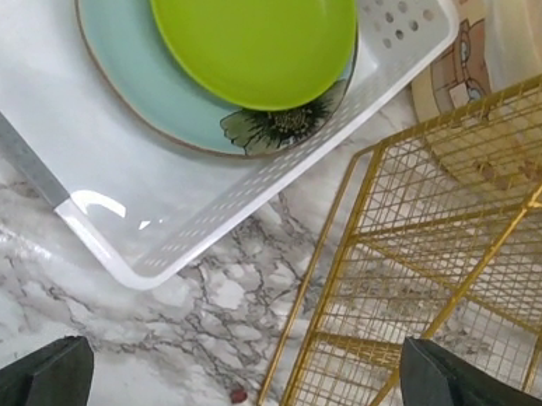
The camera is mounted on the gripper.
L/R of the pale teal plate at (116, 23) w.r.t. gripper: left
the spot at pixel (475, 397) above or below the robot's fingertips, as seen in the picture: below
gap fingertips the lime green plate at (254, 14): 0.314 m
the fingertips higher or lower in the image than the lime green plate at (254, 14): lower
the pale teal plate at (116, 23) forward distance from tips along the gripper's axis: 0.270 m
